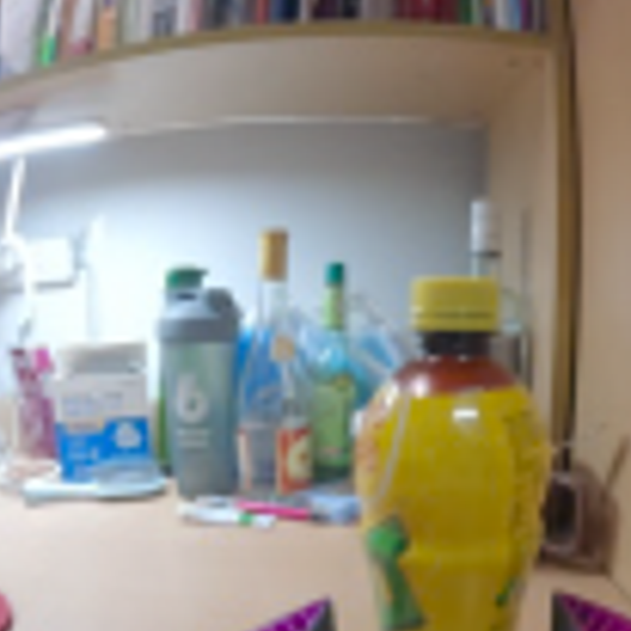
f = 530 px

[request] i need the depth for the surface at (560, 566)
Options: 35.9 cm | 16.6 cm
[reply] 35.9 cm
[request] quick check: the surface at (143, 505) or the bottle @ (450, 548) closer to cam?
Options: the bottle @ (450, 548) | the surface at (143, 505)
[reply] the bottle @ (450, 548)
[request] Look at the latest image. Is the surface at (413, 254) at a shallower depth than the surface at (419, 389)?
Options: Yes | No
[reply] No
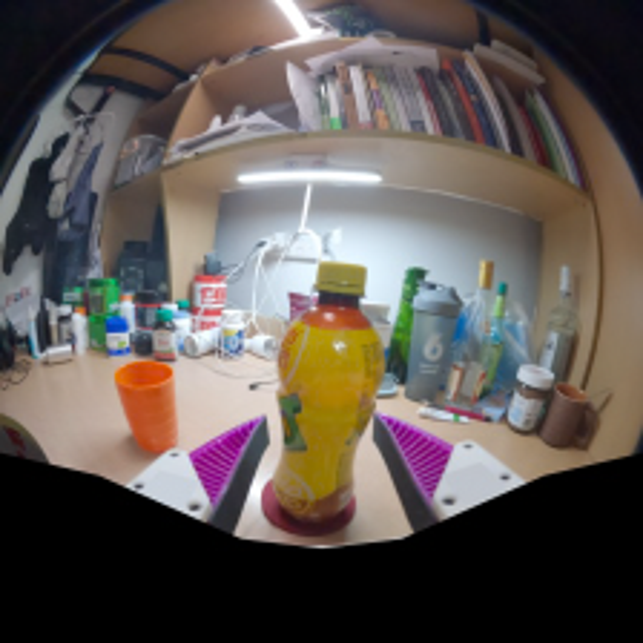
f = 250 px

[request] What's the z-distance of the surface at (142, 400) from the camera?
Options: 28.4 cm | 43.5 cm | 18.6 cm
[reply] 18.6 cm
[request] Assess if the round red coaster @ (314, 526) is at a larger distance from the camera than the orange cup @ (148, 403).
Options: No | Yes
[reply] No
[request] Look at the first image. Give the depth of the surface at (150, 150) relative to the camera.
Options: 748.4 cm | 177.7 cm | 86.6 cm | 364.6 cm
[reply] 86.6 cm
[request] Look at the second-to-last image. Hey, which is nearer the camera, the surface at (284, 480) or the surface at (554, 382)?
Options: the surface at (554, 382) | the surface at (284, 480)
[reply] the surface at (554, 382)
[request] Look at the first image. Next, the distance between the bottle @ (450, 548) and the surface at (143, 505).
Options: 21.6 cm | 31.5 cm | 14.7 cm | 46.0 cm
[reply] 46.0 cm
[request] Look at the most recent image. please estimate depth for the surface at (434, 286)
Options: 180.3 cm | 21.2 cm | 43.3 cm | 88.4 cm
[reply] 43.3 cm
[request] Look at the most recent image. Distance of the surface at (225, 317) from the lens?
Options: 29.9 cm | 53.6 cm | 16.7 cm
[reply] 53.6 cm
